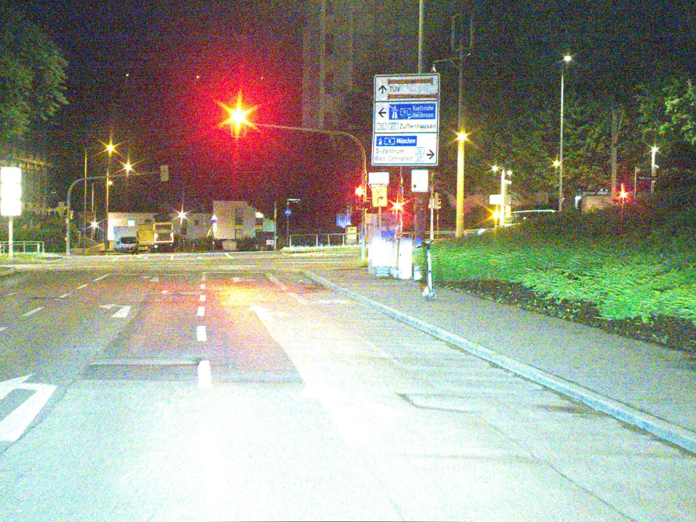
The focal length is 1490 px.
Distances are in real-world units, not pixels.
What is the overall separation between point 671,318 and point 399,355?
15.5ft

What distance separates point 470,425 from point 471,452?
156 cm

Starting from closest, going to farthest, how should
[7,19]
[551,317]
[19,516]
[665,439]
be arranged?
1. [19,516]
2. [665,439]
3. [551,317]
4. [7,19]

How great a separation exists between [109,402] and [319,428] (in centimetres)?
223

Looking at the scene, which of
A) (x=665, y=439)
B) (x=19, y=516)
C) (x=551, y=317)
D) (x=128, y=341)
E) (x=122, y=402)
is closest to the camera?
(x=19, y=516)

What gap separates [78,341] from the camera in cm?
1899

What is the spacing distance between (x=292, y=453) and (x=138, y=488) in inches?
66.3

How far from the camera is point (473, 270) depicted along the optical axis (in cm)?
3723

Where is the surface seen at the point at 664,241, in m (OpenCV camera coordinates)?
(6.33, -0.39, 29.96)

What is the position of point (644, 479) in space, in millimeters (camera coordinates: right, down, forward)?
(1921, 1408, 9695)

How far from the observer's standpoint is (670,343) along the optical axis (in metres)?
19.6

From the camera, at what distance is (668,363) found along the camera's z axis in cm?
1707

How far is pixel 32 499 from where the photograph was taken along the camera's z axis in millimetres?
8194

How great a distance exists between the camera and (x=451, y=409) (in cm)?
1316

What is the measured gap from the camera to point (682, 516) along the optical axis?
832 cm

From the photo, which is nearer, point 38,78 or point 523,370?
point 523,370

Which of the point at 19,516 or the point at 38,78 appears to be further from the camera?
the point at 38,78

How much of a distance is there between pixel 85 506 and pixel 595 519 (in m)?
2.77

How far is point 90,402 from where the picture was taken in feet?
41.7

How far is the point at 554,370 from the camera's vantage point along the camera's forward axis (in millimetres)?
16404

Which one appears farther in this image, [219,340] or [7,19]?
[7,19]

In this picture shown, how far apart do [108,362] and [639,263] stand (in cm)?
1119

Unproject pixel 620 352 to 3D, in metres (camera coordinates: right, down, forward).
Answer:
(3.38, 1.12, 18.48)
